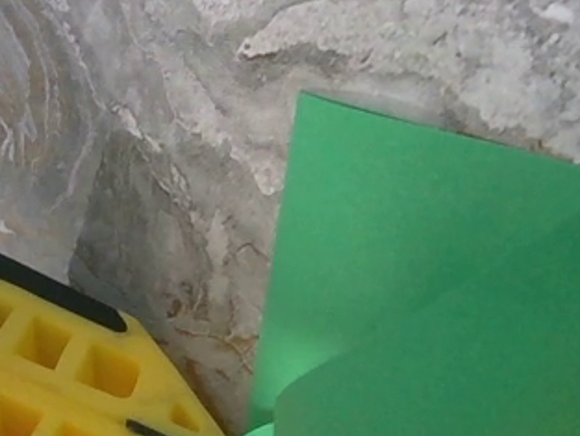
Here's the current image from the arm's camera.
For the point at (104,320) versus the point at (508,201), closer to the camera is the point at (508,201).
Of the point at (10,93) and the point at (404,80), nearest the camera position is the point at (404,80).
The camera is separated from the point at (76,266) by 16 centimeters.
The actual distance between the point at (10,93) and the point at (76,266) is close to 5 centimeters.
The segment joining the point at (404,80) and the point at (104,320) has a length of 7 centimeters.
